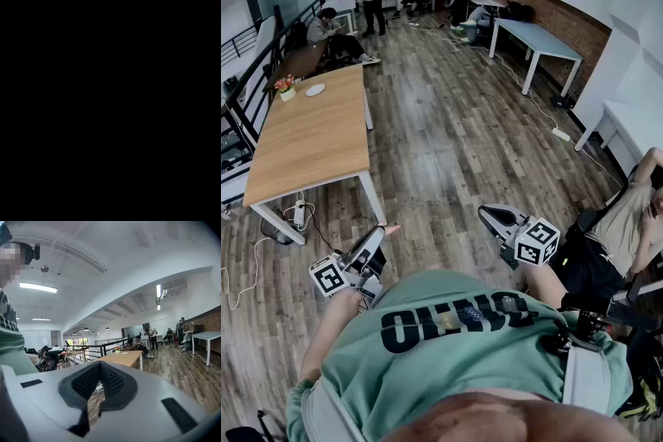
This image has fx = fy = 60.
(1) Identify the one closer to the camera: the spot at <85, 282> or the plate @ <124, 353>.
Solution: Going with the plate @ <124, 353>.
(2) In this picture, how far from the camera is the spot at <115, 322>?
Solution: The camera is 826 cm from the spot at <115, 322>.
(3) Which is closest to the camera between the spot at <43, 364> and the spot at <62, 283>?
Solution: Looks like the spot at <43, 364>.
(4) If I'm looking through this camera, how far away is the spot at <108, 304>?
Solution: Somewhere near 178 cm.
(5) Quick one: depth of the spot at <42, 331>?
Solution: Maybe 342 cm.
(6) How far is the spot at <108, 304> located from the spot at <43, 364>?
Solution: Best guess: 186 cm.
